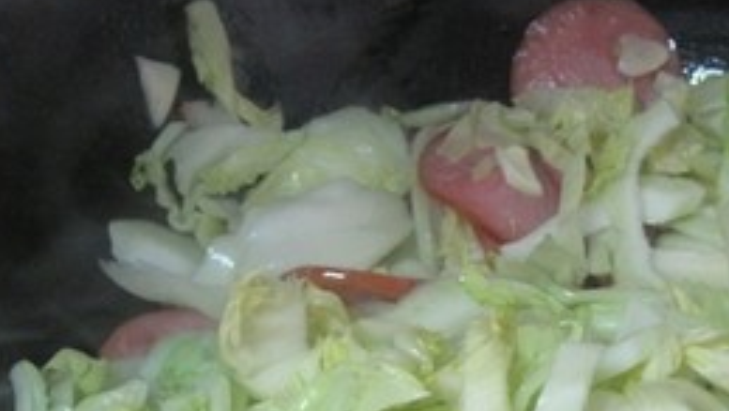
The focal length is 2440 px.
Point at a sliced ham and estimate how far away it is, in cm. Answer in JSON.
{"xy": [595, 49], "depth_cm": 64.5}
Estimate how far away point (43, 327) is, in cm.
58.5
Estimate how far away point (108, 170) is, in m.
0.607
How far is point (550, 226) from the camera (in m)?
0.618
